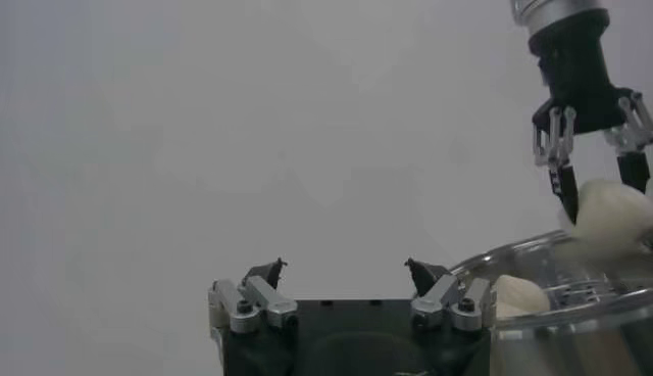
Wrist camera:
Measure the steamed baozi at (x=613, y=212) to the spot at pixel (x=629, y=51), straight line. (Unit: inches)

approx 28.9 in

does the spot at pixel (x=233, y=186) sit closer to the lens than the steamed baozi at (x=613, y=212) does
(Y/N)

N

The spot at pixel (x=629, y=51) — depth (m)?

Roughly 0.771 m.

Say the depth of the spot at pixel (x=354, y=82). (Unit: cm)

Maybe 70.1 cm.

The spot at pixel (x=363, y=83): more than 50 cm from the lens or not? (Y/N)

Y

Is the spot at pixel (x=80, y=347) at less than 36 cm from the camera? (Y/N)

N

